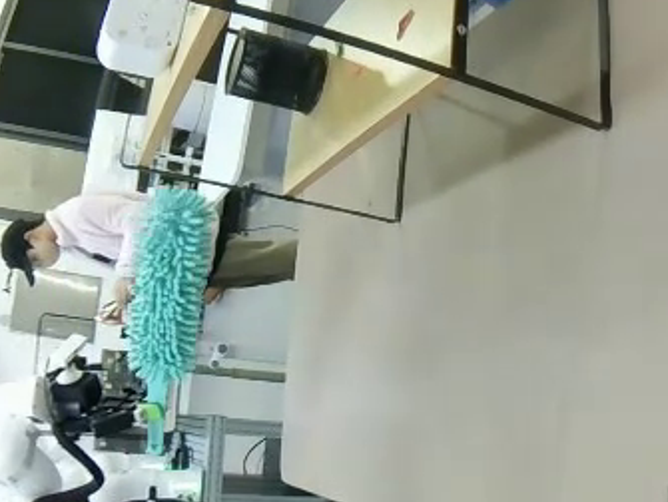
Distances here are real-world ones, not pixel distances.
Estimate the distance that separates the spot at pixel (657, 98) and the spot at pixel (308, 361). Roughly is fine. Don't use digits. seventy-eight centimetres
Estimate the distance that separates the spot at pixel (385, 192) and the spot at pixel (170, 52). Roughly is fine. Don't use digits. forty-one centimetres
Estimate the distance that separates the spot at pixel (509, 140) and the spot at pixel (415, 188). Roughly is fine. Don't use digits. twenty centimetres
Depth reading at the spot at pixel (509, 140)? Roughly is fine. Don't use digits. seventy-two centimetres
